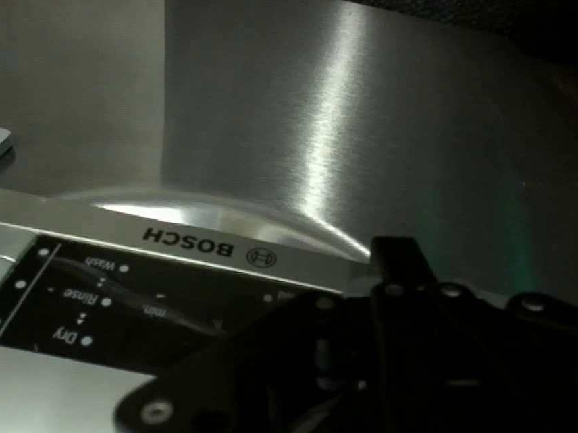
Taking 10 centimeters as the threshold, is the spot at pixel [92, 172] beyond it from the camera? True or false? true
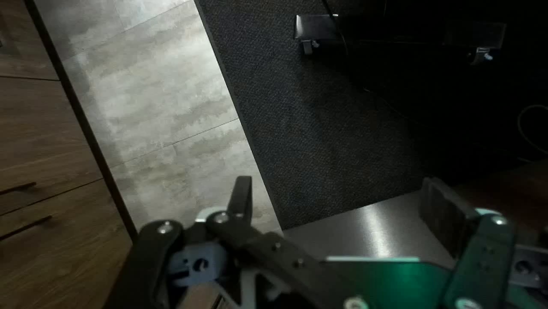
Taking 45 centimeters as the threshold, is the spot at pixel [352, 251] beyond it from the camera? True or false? true
